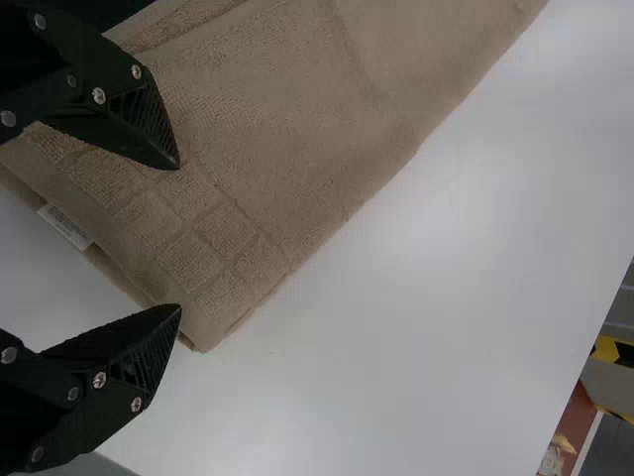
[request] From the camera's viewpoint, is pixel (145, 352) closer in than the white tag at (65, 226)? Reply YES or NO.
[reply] YES.
